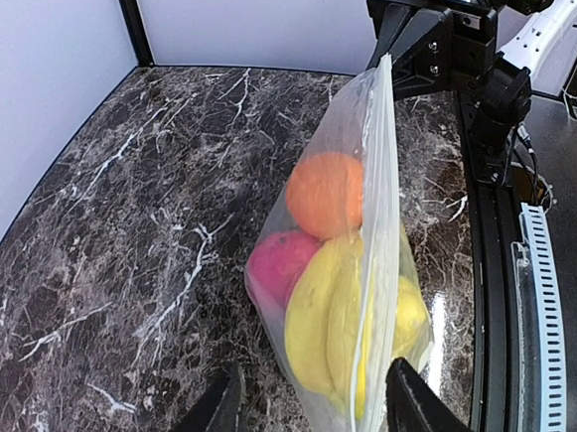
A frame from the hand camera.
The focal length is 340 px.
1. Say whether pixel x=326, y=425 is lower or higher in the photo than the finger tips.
In the photo, pixel x=326, y=425 appears lower than the finger tips.
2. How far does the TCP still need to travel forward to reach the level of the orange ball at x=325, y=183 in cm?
The along-axis distance from the fingertips to the orange ball at x=325, y=183 works out to 17 cm.
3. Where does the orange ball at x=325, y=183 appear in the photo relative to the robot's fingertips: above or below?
In the photo, the orange ball at x=325, y=183 is above the robot's fingertips.
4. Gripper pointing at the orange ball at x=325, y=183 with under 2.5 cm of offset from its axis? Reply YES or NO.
YES
